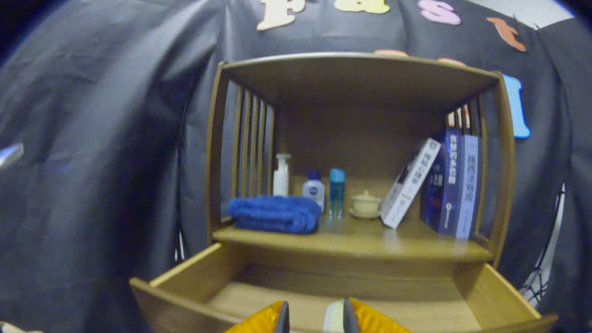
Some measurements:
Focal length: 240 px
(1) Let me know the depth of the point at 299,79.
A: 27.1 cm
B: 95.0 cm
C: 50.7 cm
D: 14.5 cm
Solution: C
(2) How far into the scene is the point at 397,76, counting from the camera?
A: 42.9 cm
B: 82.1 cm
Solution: A
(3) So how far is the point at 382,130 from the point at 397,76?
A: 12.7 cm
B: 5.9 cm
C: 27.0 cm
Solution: C
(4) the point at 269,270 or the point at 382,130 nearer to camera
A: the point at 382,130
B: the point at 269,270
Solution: B
